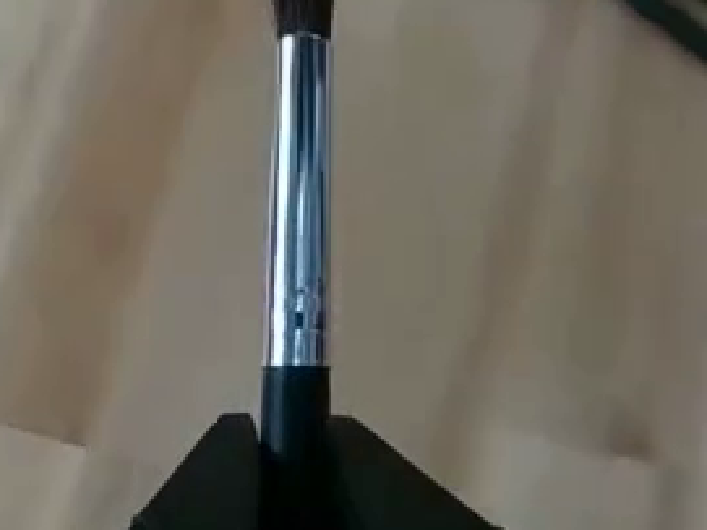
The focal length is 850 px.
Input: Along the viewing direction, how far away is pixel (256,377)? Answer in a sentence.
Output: The photo places pixel (256,377) at a depth of 196 mm.
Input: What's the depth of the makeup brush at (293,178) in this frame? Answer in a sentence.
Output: The makeup brush at (293,178) lies at roughly 100 mm from the camera.
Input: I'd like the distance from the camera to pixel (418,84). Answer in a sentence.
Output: Judging by eye, pixel (418,84) is 217 mm from the camera.
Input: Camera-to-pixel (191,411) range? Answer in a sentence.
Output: Seen from the camera, pixel (191,411) lies at a depth of 194 mm.
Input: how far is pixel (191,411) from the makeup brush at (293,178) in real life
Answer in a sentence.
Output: As the crow flies, the makeup brush at (293,178) to pixel (191,411) is 108 mm.
